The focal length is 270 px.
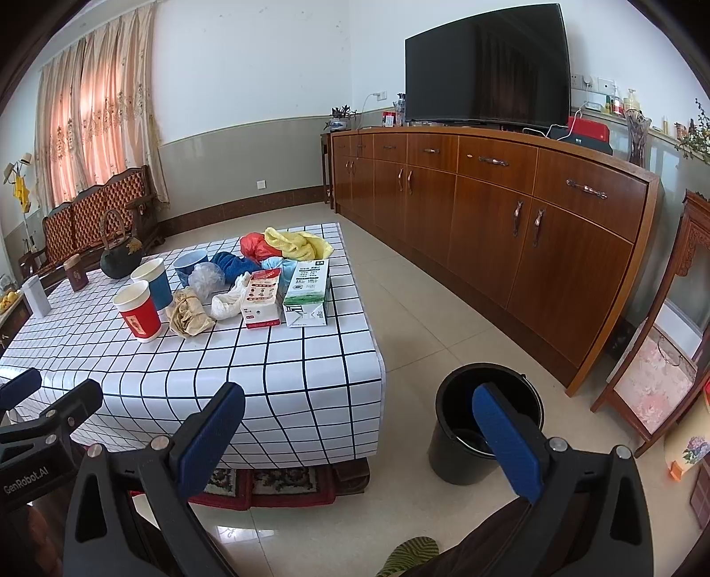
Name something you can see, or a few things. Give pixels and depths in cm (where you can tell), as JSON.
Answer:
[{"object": "large dark television", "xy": [486, 65]}, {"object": "long wooden sideboard", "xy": [510, 209], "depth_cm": 80.9}, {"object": "patterned rug", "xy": [266, 484], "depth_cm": 48.5}]

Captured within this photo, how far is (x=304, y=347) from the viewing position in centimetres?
33.0

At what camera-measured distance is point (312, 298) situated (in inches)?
13.66

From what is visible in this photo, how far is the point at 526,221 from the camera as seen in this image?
76.1cm

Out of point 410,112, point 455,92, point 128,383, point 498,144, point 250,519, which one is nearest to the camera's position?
point 128,383

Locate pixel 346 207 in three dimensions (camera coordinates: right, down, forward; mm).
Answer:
(-79, -843, 2212)

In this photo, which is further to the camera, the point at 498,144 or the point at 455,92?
the point at 455,92

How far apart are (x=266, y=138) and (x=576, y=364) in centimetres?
296.9

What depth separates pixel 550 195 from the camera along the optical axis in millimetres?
642

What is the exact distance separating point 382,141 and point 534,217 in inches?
42.18

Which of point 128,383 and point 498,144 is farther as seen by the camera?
point 498,144

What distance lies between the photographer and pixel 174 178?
2.074 m

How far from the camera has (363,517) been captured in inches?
19.33

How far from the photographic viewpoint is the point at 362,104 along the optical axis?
7.219ft

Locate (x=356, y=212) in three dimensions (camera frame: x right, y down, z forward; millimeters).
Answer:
(8, -737, 2055)

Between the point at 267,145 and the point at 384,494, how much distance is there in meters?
2.898

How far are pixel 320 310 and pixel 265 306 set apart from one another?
75 mm

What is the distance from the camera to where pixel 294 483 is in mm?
493
